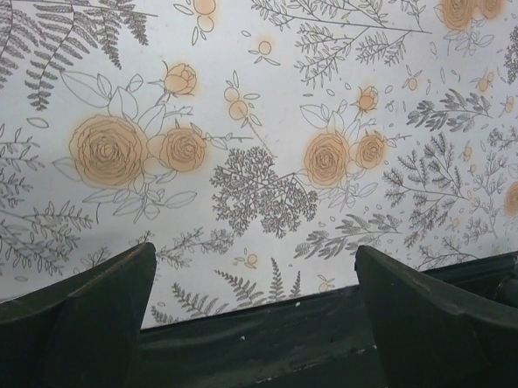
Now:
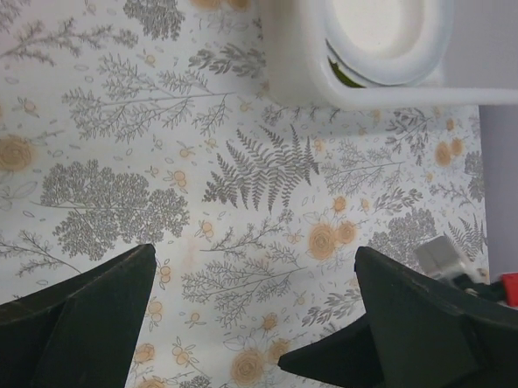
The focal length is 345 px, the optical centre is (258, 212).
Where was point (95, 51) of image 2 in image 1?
out of view
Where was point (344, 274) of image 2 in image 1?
[473, 67]
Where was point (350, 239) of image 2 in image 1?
[494, 14]
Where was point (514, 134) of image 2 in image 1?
out of view
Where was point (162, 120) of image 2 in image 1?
out of view
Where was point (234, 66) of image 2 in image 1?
out of view
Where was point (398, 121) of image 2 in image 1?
out of view
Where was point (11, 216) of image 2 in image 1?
out of view
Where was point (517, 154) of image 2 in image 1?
out of view
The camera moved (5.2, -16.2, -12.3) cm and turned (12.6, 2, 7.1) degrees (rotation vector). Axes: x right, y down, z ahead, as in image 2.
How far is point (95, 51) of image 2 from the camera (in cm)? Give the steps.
Same point in image 1: out of view, so can't triangulate
Depth ≈ 31.3 cm
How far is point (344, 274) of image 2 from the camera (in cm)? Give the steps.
Same point in image 1: (473, 67)
Lens distortion: small
With the camera's turn undone = (473, 67) rotated by (-12.6, -2, -7.1) degrees = (429, 130)
Parallax in y = 130 - 274 = -144 px
Pixels from centre = 130 - 212 = -82 px
Depth = (focal length * move down - pixels from centre * move ahead) / parallax = (345 * (-16.2) - (-82) * (-12.3)) / (-144) = (-5589 - 1008.6) / (-144) = -6597.6 / (-144) = 45.8 cm
